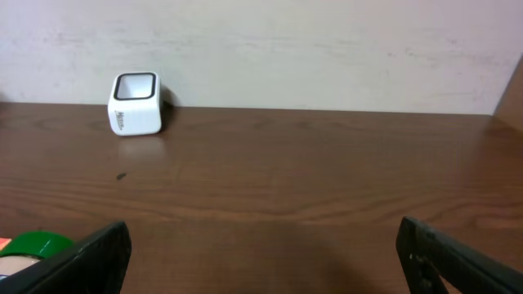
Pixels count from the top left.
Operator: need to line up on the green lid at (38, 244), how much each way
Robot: 0.176 m to the left; 0.087 m down
